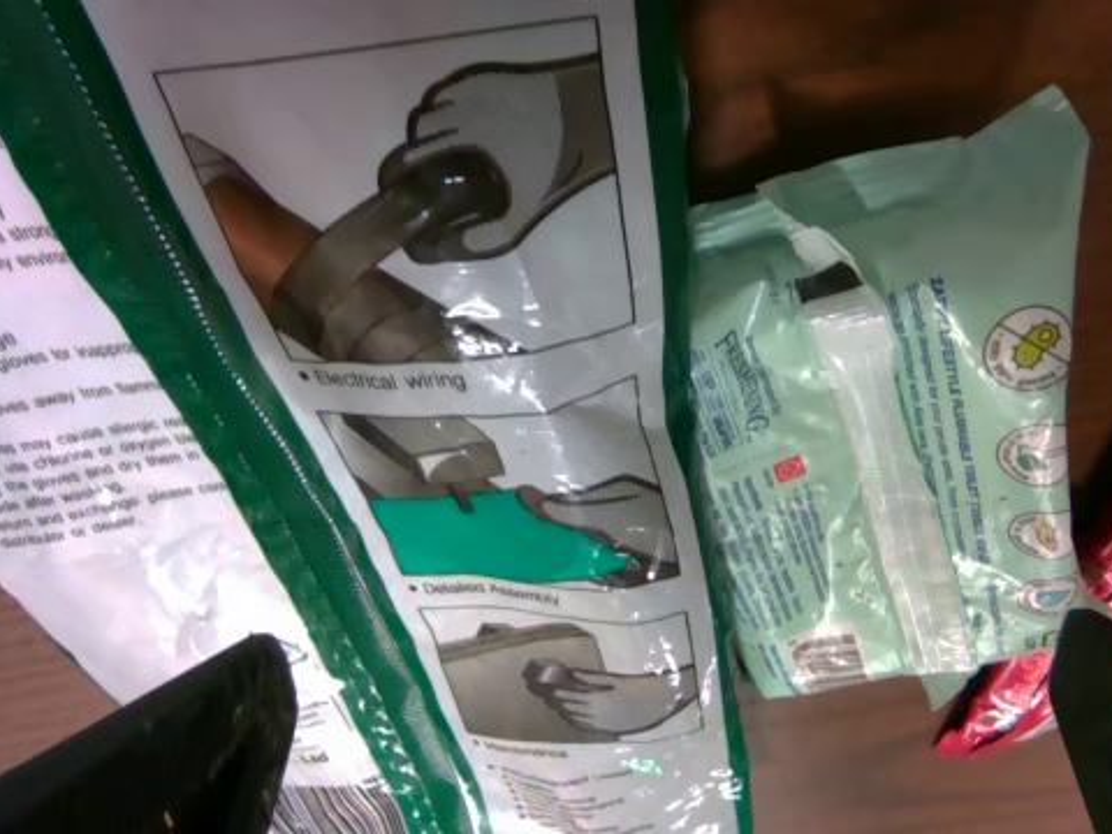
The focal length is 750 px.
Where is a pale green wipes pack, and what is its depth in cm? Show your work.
Location: (886, 274)
Edge pixels: (696, 392), (1064, 392)
Apparent size = 1064 − 696 = 368 px
True size ≈ 5.6 cm
Depth = focal length × true size / apparent size = 750 × 5.6 / 368 = 11.4 cm
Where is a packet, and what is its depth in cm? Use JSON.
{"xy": [300, 415], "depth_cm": 11.4}
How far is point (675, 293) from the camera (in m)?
0.106
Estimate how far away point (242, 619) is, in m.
0.144
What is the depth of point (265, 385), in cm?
11.2
